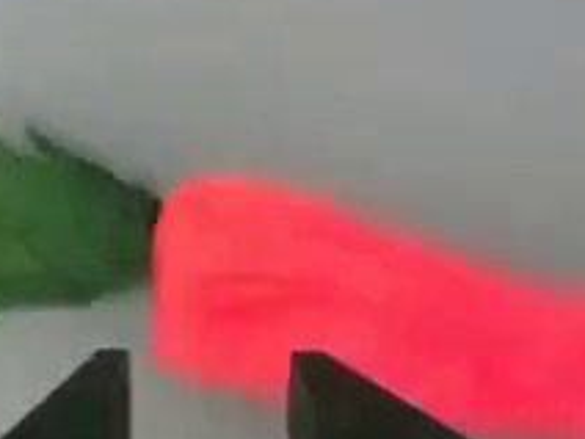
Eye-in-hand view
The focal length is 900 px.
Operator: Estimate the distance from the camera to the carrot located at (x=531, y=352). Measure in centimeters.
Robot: I'd say 17.7 cm.
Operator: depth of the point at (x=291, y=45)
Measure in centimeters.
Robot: Estimated at 19.0 cm.
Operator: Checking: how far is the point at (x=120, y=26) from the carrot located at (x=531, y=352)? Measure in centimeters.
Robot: Looks like 10.7 cm.
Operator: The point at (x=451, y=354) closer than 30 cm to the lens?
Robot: Yes.
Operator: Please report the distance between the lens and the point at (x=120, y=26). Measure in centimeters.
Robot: Maybe 19.4 cm.
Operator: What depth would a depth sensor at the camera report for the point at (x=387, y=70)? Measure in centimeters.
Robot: Around 18.8 cm.
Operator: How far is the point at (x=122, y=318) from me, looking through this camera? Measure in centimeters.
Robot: 18.4 cm or so.
